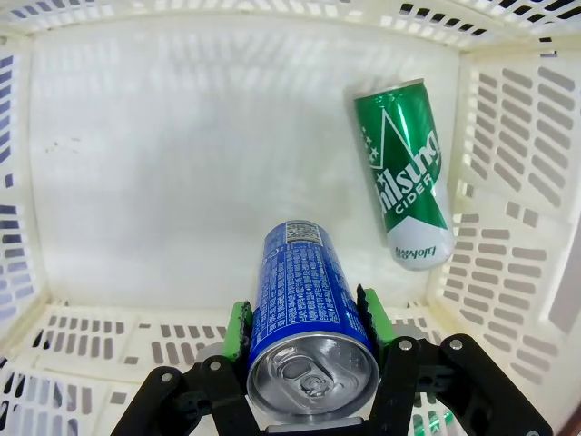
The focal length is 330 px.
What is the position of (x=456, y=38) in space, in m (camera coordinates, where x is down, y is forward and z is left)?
(-0.139, 0.197, -0.124)

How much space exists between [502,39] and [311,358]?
22.7 centimetres

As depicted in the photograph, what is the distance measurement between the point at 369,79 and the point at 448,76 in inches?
2.88

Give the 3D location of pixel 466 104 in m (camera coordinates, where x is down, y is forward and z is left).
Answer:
(-0.098, 0.231, -0.143)

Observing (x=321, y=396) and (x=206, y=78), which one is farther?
(x=206, y=78)

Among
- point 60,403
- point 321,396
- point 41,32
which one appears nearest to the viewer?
point 321,396

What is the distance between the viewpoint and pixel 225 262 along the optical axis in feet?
0.847

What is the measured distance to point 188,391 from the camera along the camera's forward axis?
9.5 centimetres

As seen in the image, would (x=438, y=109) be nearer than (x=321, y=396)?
No

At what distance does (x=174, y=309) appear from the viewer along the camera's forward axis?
10.44 inches

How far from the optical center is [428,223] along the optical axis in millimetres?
215

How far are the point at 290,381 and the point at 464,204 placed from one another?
0.689 ft

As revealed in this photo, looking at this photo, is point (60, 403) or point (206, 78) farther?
point (206, 78)

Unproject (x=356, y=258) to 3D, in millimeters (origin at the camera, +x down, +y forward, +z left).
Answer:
(29, 272, -55)

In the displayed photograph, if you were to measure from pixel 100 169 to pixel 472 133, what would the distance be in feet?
0.965

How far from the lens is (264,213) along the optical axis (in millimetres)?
250

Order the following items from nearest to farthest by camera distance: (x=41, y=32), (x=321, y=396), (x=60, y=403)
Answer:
(x=321, y=396), (x=60, y=403), (x=41, y=32)

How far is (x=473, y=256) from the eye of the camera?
0.232 m

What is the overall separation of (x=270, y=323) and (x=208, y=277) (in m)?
0.154

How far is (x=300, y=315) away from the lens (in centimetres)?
11.6

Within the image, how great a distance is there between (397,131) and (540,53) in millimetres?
116

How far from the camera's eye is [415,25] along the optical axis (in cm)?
19.2

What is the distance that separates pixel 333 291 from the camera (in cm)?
13.6
